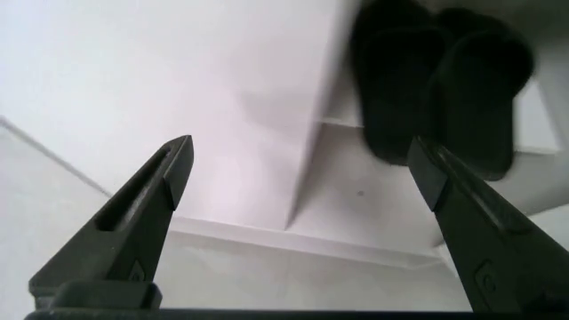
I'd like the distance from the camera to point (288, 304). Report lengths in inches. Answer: 19.3 in
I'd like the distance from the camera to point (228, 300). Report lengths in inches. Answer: 19.2 in
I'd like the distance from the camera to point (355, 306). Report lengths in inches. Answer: 19.4 in
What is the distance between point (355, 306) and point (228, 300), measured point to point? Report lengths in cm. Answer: 21.6 cm
